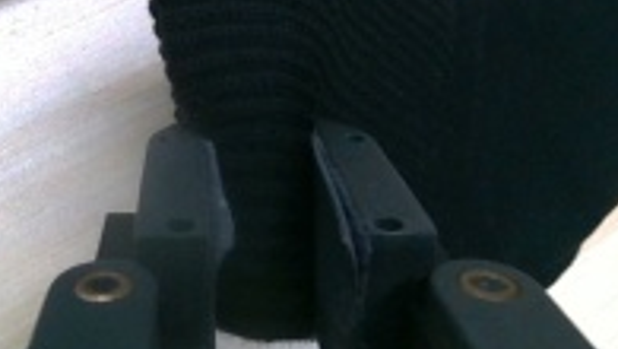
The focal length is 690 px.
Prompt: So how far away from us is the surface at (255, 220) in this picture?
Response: It's roughly 10.8 centimeters from the lens.

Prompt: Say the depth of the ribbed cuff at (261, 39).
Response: Its depth is about 11.0 centimeters.

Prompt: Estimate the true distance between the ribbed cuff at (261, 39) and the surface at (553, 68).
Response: I'd say 12.1 centimeters.

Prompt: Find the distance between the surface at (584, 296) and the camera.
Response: Approximately 22.0 centimeters.

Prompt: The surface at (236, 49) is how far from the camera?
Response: The camera is 10.9 centimeters from the surface at (236, 49).

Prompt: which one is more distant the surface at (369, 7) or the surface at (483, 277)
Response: The farther one is the surface at (369, 7).

